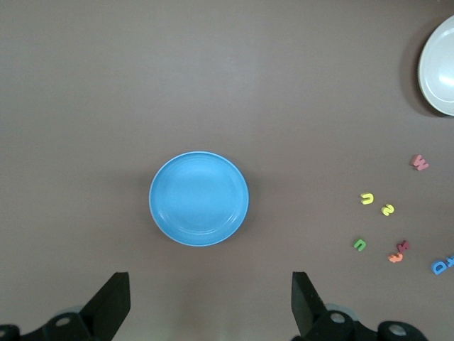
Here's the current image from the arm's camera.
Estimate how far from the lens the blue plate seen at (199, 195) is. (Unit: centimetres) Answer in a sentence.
Measured from the camera, the blue plate seen at (199, 195) is 56.8 cm away.
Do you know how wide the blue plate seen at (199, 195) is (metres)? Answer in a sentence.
The breadth of the blue plate seen at (199, 195) is about 0.199 m.
